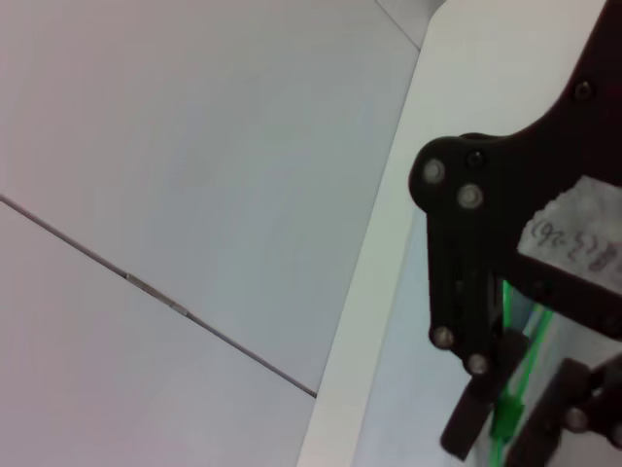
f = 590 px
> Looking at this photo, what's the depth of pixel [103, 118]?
The camera sees pixel [103, 118] at a depth of 38.2cm.
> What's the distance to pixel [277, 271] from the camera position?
The distance from the camera to pixel [277, 271] is 45.0cm.
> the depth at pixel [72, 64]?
The distance from the camera to pixel [72, 64] is 37.6cm.
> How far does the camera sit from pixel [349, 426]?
Seen from the camera, pixel [349, 426] lies at a depth of 40.4cm.
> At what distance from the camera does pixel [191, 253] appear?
The distance between the lens and pixel [191, 253] is 40.4cm.
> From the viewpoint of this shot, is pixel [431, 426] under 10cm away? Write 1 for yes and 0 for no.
0
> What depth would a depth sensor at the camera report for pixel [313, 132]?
Pixel [313, 132] appears at a camera distance of 51.1cm.
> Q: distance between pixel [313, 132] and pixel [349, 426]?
From pixel [313, 132] to pixel [349, 426] it is 24.5cm.
